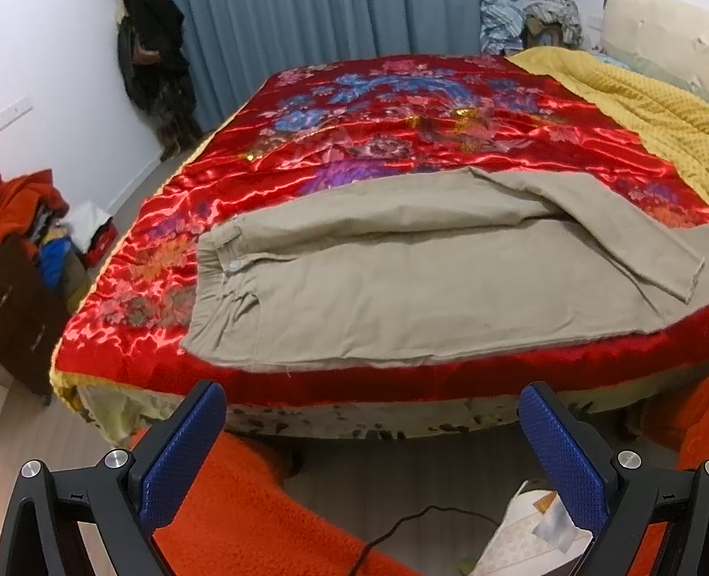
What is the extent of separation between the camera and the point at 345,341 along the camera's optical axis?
0.308 metres

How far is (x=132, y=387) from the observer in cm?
34.9

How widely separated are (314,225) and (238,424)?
0.968ft

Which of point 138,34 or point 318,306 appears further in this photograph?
point 138,34

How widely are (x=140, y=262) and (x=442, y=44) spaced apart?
2.363 meters

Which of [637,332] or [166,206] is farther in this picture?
[166,206]

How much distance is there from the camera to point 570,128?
2.216ft

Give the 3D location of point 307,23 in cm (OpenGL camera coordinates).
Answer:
(-35.1, 182.5, -192.8)

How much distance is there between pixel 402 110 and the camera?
83.9 centimetres

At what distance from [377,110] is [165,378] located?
0.824m

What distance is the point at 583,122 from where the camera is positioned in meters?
0.698

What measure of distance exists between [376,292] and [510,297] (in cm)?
13.2

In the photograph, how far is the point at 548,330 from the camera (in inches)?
11.24

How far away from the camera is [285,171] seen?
2.053 ft

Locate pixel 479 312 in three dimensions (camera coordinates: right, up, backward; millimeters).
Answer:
(115, -23, -312)

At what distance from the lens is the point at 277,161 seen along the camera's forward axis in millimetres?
654

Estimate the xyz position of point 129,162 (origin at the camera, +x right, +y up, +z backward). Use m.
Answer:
(-1.484, 0.812, -1.865)

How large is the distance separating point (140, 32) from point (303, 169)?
205.0 cm

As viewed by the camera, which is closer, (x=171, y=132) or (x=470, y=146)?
(x=470, y=146)

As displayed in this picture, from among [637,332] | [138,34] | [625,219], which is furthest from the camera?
[138,34]

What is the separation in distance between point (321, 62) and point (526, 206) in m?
2.343

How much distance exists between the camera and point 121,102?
5.539ft

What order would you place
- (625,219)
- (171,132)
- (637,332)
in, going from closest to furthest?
(637,332) → (625,219) → (171,132)
